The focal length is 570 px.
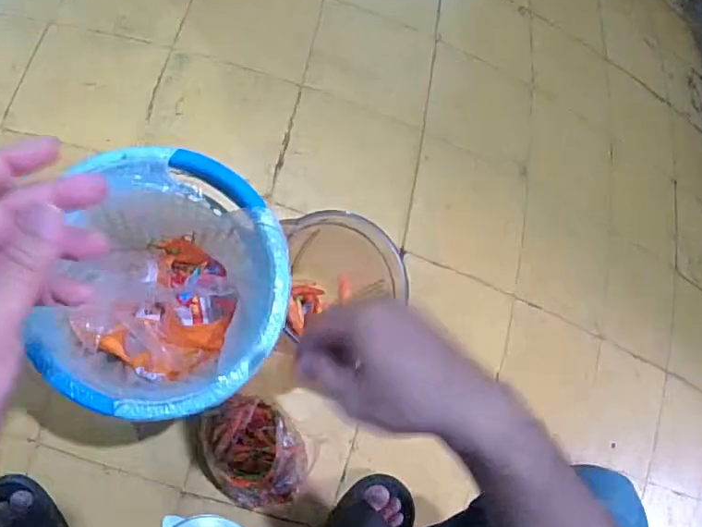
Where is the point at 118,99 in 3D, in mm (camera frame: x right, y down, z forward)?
(-310, -240, 733)

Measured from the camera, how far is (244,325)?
1.606 ft

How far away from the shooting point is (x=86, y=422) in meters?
0.626

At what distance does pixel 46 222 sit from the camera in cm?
19.6

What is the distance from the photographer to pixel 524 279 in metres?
0.861

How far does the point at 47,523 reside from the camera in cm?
55.2

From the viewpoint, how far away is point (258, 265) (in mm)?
506

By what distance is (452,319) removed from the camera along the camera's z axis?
800mm

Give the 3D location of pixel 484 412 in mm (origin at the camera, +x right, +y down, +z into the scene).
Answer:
(80, 81, 316)

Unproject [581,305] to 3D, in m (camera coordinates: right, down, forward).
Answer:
(0.395, 0.054, 0.906)

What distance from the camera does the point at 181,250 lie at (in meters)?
0.640

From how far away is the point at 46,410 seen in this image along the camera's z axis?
0.607 m
